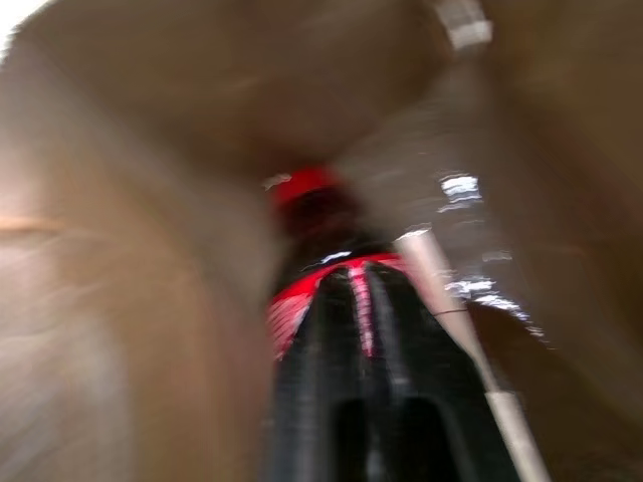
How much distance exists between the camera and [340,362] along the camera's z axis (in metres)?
0.064

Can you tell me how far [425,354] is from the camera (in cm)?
6.4

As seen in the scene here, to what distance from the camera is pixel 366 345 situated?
0.237 ft

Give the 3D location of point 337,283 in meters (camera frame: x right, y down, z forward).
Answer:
(0.004, 0.009, 0.084)

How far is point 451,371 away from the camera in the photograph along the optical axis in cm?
6.2

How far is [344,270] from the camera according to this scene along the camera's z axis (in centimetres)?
9.4

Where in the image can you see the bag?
[121, 332]

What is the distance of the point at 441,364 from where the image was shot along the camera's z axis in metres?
0.063

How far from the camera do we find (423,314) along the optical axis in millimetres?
71

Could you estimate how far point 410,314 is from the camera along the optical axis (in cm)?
7.1

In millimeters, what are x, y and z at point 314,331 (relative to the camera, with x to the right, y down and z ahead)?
(0, 16, 68)
